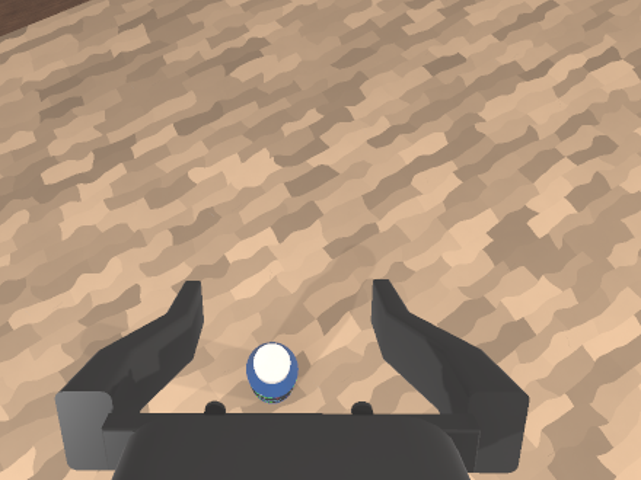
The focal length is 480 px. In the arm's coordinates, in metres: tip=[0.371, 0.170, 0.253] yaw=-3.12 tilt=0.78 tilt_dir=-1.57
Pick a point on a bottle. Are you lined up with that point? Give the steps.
Bottle: pixel (271, 371)
Spot straight below the gripper: (280, 376)
Gap right in the picture ≈ -0.007 m
Gap up in the picture ≈ 0.003 m
Picture right, in the arm's axes = (cos(yaw), sin(yaw)) = (cos(-3.12), sin(-3.12)) = (-1.000, -0.022)
Picture up, in the arm's axes = (-sin(yaw), cos(yaw)) = (0.022, -1.000)
Move = gap right × picture right + gap up × picture up = -0.007 × (-1.000, -0.022) + 0.003 × (0.022, -1.000) = (0.007, -0.003) m
Goal = tip + move = (0.371, 0.170) + (0.007, -0.003) = (0.378, 0.167) m
Distance to move = √(0.007² + (-0.003)²) = 0.008 m
Lined up (within 0.02 m)? 0.008 < 0.02, so yes
